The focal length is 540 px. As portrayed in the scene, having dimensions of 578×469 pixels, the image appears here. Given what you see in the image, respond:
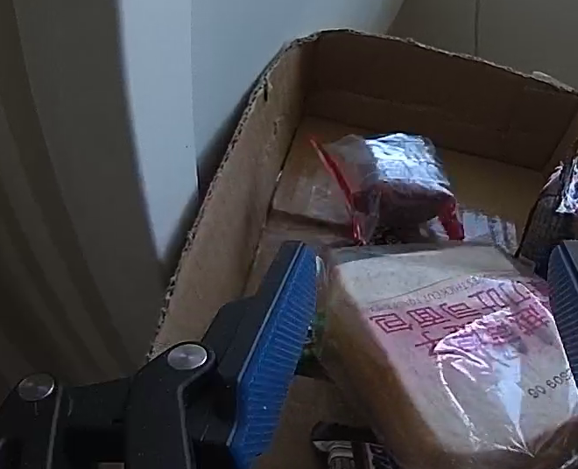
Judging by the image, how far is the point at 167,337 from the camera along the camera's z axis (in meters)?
0.167

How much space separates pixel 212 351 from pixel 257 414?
12mm

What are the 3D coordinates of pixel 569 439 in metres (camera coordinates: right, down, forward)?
(0.076, 0.065, 0.136)

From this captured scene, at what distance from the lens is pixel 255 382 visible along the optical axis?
82mm

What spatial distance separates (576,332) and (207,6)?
0.143m

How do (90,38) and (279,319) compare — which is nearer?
(279,319)

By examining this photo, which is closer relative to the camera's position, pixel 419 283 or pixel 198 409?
pixel 198 409

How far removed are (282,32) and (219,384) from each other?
0.686ft

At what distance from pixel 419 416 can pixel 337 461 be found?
4.1 cm

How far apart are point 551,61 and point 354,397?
0.693m

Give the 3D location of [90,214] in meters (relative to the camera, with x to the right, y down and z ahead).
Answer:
(-0.075, -0.004, 0.194)

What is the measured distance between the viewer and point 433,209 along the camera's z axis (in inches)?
8.92

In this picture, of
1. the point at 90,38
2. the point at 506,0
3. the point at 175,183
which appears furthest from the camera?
the point at 506,0

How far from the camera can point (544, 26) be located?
649mm

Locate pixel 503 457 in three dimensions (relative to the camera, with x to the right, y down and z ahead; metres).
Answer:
(0.054, 0.065, 0.133)

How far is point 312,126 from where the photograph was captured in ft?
1.000

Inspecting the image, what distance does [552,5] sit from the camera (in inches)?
24.52

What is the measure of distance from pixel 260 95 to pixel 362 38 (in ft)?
0.247

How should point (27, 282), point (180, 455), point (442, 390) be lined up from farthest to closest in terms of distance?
point (27, 282)
point (442, 390)
point (180, 455)

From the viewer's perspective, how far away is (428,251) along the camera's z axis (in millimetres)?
200

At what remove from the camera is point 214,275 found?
206mm

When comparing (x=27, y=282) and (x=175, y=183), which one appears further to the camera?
(x=27, y=282)

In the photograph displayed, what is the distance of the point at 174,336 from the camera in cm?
17.2
